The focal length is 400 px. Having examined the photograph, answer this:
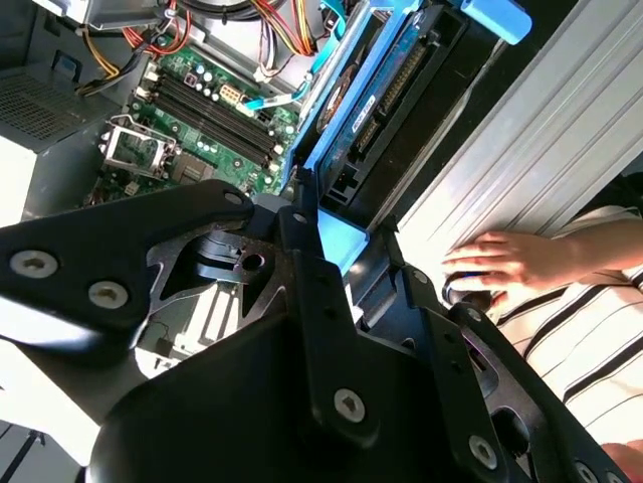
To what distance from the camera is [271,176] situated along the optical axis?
0.453m

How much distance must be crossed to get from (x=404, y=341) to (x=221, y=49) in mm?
385

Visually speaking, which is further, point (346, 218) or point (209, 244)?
point (346, 218)

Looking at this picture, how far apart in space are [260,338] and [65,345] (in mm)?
32

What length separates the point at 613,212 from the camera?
68.6cm

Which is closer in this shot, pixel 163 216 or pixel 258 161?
pixel 163 216

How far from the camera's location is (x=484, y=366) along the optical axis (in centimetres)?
10.8

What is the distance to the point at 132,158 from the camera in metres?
0.436

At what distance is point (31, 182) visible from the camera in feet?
1.014

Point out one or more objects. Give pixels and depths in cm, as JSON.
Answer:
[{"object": "disk", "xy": [393, 81], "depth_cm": 13.2}, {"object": "striped sleeve", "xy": [594, 341], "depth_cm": 58.6}]

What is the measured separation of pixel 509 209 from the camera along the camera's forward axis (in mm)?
494

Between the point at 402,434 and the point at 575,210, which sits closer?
the point at 402,434

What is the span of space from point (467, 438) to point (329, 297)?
37 mm

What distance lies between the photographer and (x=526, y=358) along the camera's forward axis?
656 millimetres

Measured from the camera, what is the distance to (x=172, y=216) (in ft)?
0.294

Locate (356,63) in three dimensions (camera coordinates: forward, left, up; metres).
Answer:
(0.181, -0.017, 0.080)

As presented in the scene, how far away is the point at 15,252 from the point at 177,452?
42 mm

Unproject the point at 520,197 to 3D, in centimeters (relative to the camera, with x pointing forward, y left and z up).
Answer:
(48.6, -24.7, 5.1)
